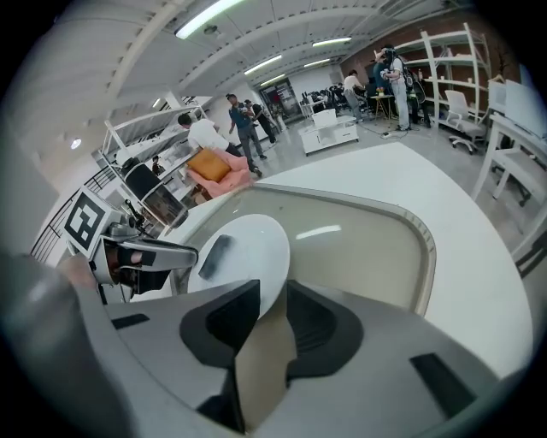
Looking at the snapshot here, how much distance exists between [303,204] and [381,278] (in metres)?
0.129

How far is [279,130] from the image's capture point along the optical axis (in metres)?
5.007

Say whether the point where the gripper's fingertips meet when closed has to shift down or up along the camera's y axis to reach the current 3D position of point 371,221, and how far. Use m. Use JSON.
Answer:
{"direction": "up", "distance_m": 0.048}

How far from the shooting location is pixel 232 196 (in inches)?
12.24

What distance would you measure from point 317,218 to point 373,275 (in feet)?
0.285

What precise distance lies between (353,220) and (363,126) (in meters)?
3.591

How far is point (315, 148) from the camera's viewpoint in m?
2.037

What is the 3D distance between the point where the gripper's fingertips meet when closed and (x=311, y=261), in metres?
0.049

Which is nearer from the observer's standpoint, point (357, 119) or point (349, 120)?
point (349, 120)

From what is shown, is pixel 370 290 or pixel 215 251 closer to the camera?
pixel 370 290

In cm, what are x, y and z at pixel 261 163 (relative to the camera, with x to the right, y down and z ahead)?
(-25.3, -131.0, 303.2)

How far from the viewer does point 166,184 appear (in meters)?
1.403

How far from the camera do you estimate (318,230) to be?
0.142 meters

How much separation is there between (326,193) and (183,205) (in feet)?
1.435

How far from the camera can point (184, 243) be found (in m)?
0.256

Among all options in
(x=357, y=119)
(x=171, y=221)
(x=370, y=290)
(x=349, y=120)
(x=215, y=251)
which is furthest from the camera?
(x=357, y=119)

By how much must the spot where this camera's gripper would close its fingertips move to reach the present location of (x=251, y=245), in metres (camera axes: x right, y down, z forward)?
(-0.019, -0.017, 0.050)

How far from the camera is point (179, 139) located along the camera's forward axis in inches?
74.08

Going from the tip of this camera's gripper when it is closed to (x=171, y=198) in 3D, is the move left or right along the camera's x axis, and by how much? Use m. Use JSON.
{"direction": "left", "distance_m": 0.311}

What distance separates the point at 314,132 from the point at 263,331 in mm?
2425

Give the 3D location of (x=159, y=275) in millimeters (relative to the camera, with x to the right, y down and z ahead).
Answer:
(-165, 86, 143)

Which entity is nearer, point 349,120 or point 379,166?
point 379,166

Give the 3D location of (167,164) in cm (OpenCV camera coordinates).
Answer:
(-166.5, -83.8, 164.8)

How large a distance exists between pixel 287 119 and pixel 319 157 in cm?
542.2

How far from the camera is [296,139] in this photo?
10.889 ft

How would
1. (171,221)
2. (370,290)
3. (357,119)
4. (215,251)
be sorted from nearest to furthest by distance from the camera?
(370,290)
(215,251)
(171,221)
(357,119)

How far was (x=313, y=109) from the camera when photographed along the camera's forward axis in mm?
3951
